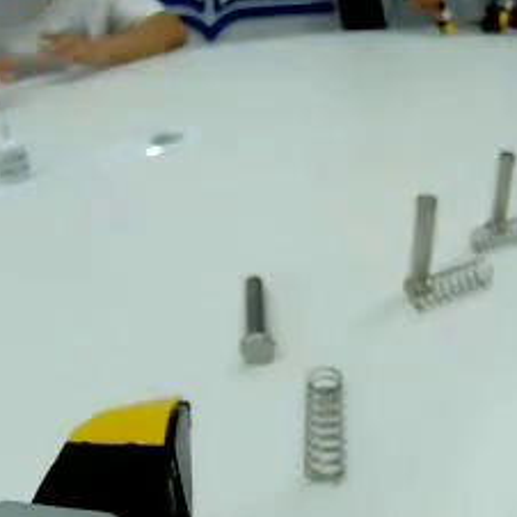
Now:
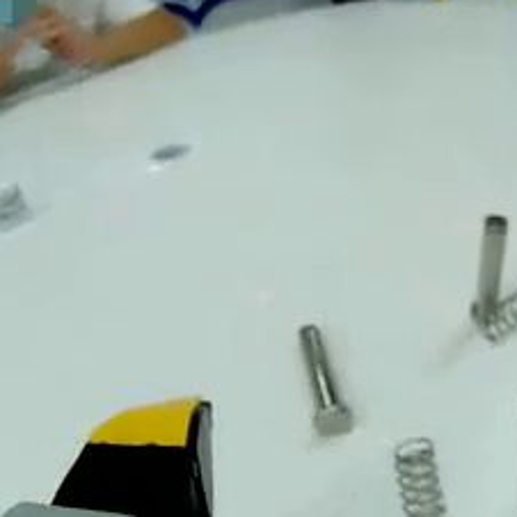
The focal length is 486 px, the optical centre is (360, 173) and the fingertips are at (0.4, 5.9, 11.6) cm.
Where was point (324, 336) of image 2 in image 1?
[266, 287]
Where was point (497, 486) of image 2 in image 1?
[398, 424]
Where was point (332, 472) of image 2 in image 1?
[252, 397]
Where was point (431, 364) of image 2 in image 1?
[361, 321]
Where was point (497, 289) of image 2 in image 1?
[428, 265]
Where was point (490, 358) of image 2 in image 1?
[417, 322]
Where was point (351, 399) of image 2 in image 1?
[277, 335]
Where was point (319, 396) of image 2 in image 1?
[251, 330]
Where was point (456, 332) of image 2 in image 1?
[390, 299]
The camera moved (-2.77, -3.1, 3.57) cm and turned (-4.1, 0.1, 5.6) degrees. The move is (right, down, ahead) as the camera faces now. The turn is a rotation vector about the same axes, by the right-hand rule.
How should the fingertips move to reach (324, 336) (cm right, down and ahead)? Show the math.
Same point in image 1: (266, 287)
Lens distortion: small
Without the rotation = (266, 287) rotated by (4.1, -0.1, -5.6) degrees = (276, 259)
Parallax in y = 259 − 336 = -77 px
Pixels from centre = 259 − 173 = 86 px
Depth = (focal length × move down − pixels from centre × move ahead) ÷ parallax = (486 × (-3.1) − 86 × 3.57) ÷ (-77) = (-1506.6 − 307.02) ÷ (-77) = -1813.62 ÷ (-77) = 23.6 cm
Right of the camera ≈ -1.8 cm
Down from the camera ≈ 8.2 cm
From the fingertips = (right, down, depth) − fingertips = (-1.8, 8.2, 23.6) − (0.4, 5.9, 11.6) = (-2.2, 2.3, 12.0) cm
If I closed now, would that point be between the fingertips? no
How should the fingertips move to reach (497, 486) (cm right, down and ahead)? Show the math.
Same point in image 1: (398, 424)
Lens distortion: too large to triangulate
Depth by eye ≈ 15.3 cm
Right of the camera ≈ 5.3 cm
Down from the camera ≈ 12.0 cm
From the fingertips = (right, down, depth) − fingertips = (5.3, 12.0, 15.3) − (0.4, 5.9, 11.6) = (4.9, 6.1, 3.7) cm
If I closed now, would that point be between the fingertips? no
